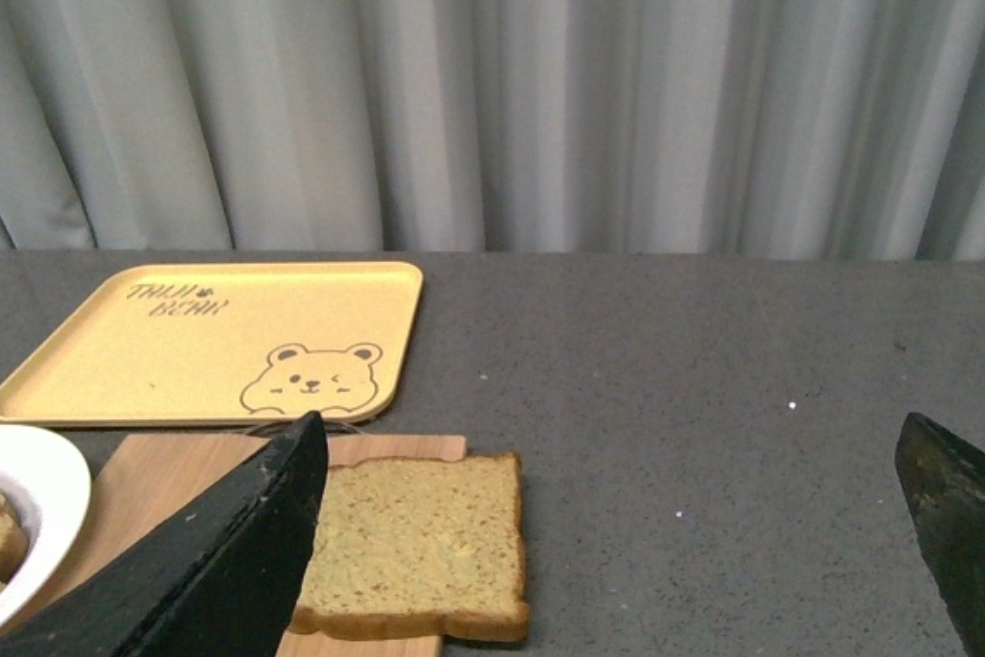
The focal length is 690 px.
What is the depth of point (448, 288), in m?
0.683
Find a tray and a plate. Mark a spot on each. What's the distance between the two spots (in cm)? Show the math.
Tray: pixel (172, 344), depth ≈ 59.4 cm
Plate: pixel (33, 465), depth ≈ 42.5 cm
Offset in the image plane ≈ 5.9 cm
Depth offset = 59.4 - 42.5 = 16.9 cm
Straight-line distance = sqrt(offset in the image plane^2 + depth offset^2) = sqrt(5.9^2 + 16.9^2) = 17.9 cm
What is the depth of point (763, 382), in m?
0.550
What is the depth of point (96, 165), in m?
0.704
